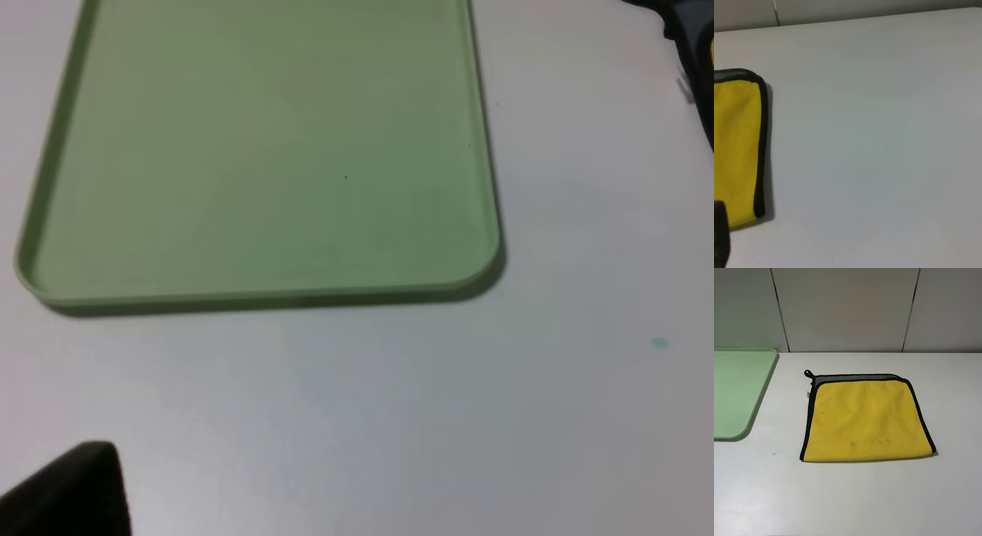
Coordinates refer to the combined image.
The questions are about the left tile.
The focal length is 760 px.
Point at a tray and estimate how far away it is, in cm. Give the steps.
Position in the image: (264, 147)
Edge pixels: (44, 154), (489, 154)
Span in the image = 489 - 44 = 445 px
Physical span ≈ 26.1 cm
Distance from the camera = focal length × physical span / span in the image = 760 × 26.1 / 445 = 44.6 cm
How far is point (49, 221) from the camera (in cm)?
43.2
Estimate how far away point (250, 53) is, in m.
0.500
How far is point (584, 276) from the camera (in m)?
0.407
